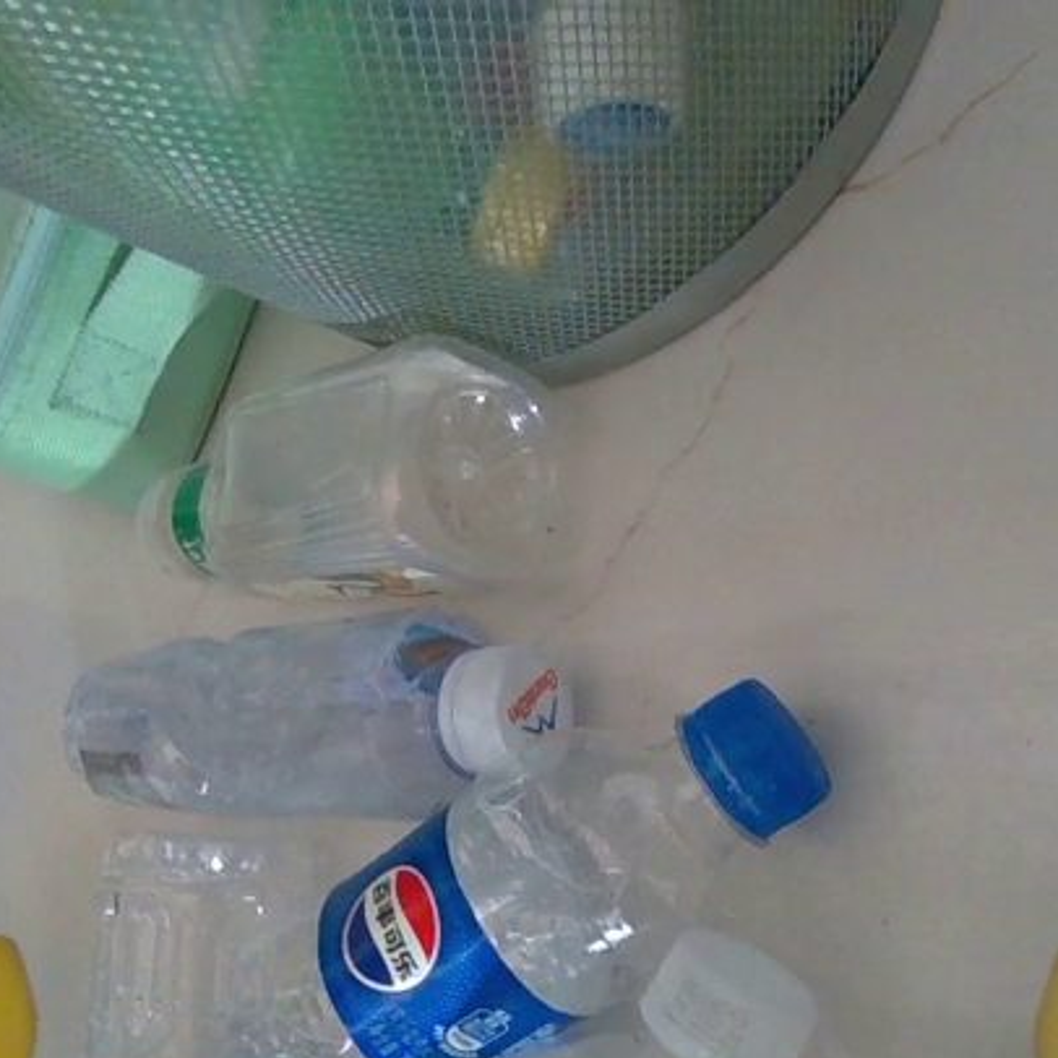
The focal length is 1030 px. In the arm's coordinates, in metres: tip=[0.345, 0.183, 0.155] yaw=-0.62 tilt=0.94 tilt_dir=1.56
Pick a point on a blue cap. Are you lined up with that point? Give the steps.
Blue cap: pixel (749, 749)
Spot straight below the gripper: (968, 940)
Error right in the picture ≈ -0.030 m
Error up in the picture ≈ 0.037 m
Picture right, in the arm's axes = (cos(yaw), sin(yaw)) = (cos(-0.62), sin(-0.62)) = (0.814, -0.581)
Picture up, in the arm's axes = (-sin(yaw), cos(yaw)) = (0.581, 0.814)
Move = error right × picture right + error up × picture up = -0.030 × (0.814, -0.581) + 0.037 × (0.581, 0.814) = (-0.003, 0.048) m
Goal = tip + move = (0.345, 0.183) + (-0.003, 0.048) = (0.342, 0.231) m
Length of the move = √((-0.003)² + 0.048²) = 0.048 m
Lined up (within 0.02 m)? 0.048 ≥ 0.02, so no
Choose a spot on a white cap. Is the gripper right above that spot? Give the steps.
White cap: pixel (725, 1009)
Spot straight below the gripper: (968, 940)
Error right in the picture ≈ -0.033 m
Error up in the picture ≈ -0.012 m
Picture right, in the arm's axes = (cos(yaw), sin(yaw)) = (cos(-0.62), sin(-0.62)) = (0.814, -0.581)
Picture up, in the arm's axes = (-sin(yaw), cos(yaw)) = (0.581, 0.814)
Move = error right × picture right + error up × picture up = -0.033 × (0.814, -0.581) + (-0.012) × (0.581, 0.814) = (-0.034, 0.009) m
Goal = tip + move = (0.345, 0.183) + (-0.034, 0.009) = (0.311, 0.192) m
Length of the move = √((-0.034)² + 0.009²) = 0.035 m
Lined up (within 0.02 m)? 0.035 ≥ 0.02, so no
